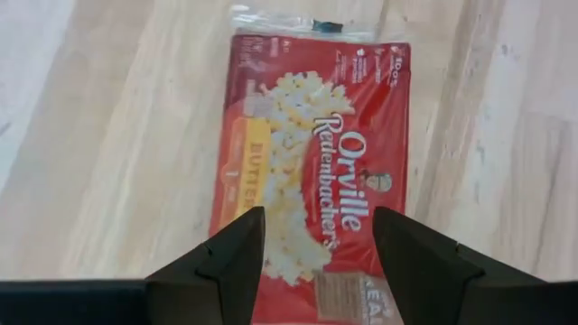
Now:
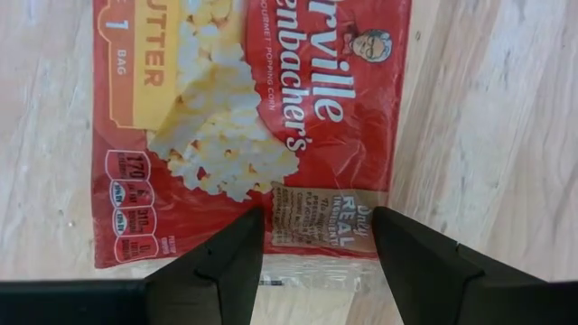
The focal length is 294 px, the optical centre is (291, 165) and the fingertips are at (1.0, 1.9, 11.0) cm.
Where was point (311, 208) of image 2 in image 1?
[348, 293]
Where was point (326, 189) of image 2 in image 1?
[352, 273]
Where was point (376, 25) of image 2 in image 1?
[380, 170]
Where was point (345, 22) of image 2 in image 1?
[360, 168]
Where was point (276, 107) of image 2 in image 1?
[317, 220]
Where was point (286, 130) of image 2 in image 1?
[323, 235]
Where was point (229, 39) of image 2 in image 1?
[293, 181]
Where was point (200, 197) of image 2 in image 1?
[265, 282]
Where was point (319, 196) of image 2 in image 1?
[349, 282]
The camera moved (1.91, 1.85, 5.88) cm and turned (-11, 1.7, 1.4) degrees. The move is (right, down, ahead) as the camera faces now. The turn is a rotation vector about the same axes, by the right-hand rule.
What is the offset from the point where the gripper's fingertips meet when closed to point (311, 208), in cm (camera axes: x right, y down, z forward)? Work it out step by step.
In image 1: (348, 293)
Lens distortion: small
Corrected for the turn = (348, 293) rotated by (11, -1.7, -1.4) degrees = (338, 229)
Shift in x = 338 - 311 = 27 px
Pixels from centre = 338 - 291 = 47 px
Depth = (focal length * move right - pixels from centre * move ahead) / shift = (294 * 1.91 - 47 * 5.88) / 27 = (561.54 - 276.36) / 27 = 285.18 / 27 = 10.6 cm
Right of the camera = (x - centre x) * depth / focal length = (311 - 291) * 10.6 / 294 = 0.7 cm
Down from the camera = (y - centre y) * depth / focal length = (208 - 165) * 10.6 / 294 = 1.6 cm
Offset = (right, down, depth) - fingertips = (0.7, 1.6, 10.6) - (1.0, 1.9, 11.0) = (-0.3, -0.3, -0.4) cm
Between the fingers? yes
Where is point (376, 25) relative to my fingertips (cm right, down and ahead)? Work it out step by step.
In image 1: (380, 170)
Lens distortion: small
Corrected for the turn = (380, 170) rotated by (11, -1.7, -1.4) degrees = (371, 111)
Shift in y = 111 - 25 = 86 px
Pixels from centre = 111 - 165 = -54 px
Depth = (focal length * move down - pixels from centre * move ahead) / shift = (294 * 1.85 - (-54) * 5.88) / 86 = (543.9 - (-317.52)) / 86 = 861.42 / 86 = 10.0 cm
Right of the camera = (x - centre x) * depth / focal length = (376 - 291) * 10.0 / 294 = 2.9 cm
Down from the camera = (y - centre y) * depth / focal length = (25 - 165) * 10.0 / 294 = -4.8 cm
Offset = (right, down, depth) - fingertips = (2.9, -4.8, 10.0) - (1.0, 1.9, 11.0) = (1.9, -6.7, -1.0) cm
Between the fingers? no
